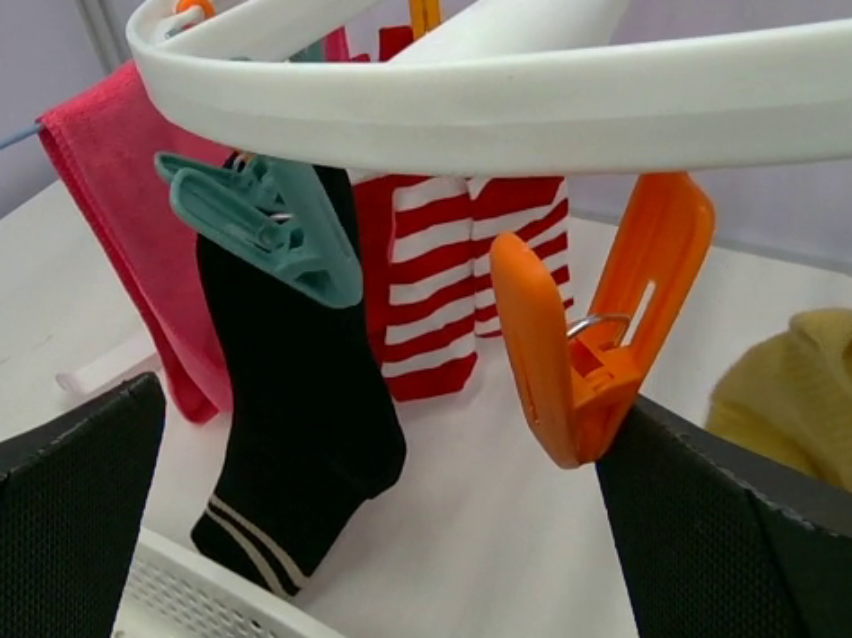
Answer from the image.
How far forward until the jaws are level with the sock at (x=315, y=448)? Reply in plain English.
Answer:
In the pointing direction, the distance still to close between the jaws and the sock at (x=315, y=448) is 3.7in.
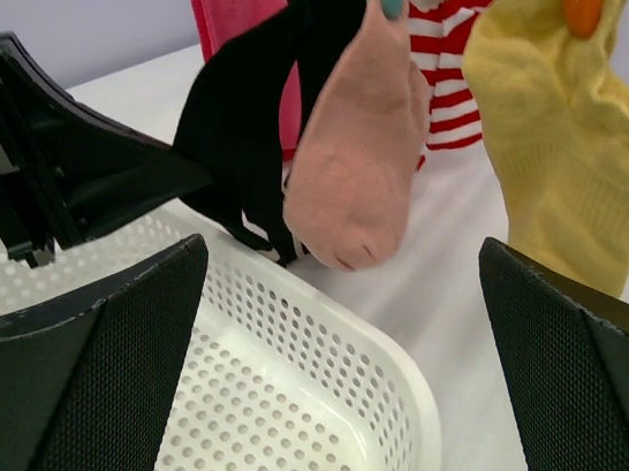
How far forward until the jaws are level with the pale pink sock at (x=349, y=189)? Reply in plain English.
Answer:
In the pointing direction, the distance still to close between the jaws and the pale pink sock at (x=349, y=189) is 2.6in.
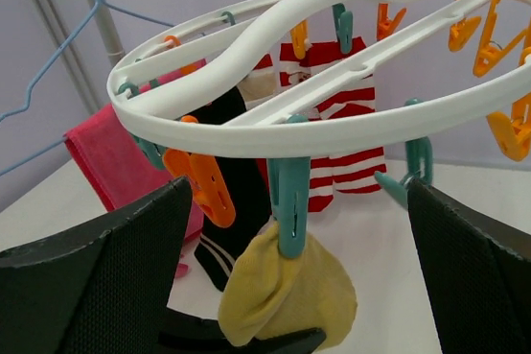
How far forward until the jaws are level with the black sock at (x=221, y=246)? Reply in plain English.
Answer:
In the pointing direction, the distance still to close between the jaws and the black sock at (x=221, y=246) is 4.9in.
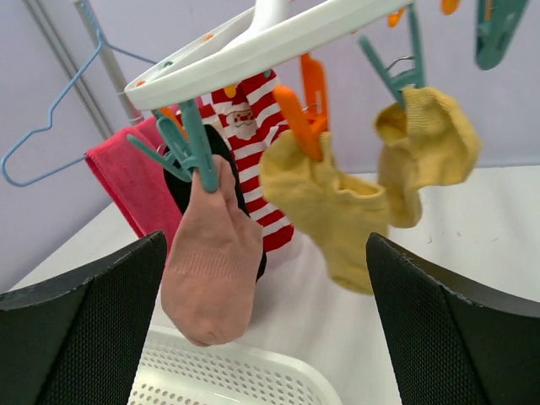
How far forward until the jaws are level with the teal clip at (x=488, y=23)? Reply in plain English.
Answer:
In the pointing direction, the distance still to close between the jaws and the teal clip at (x=488, y=23) is 4.7in.
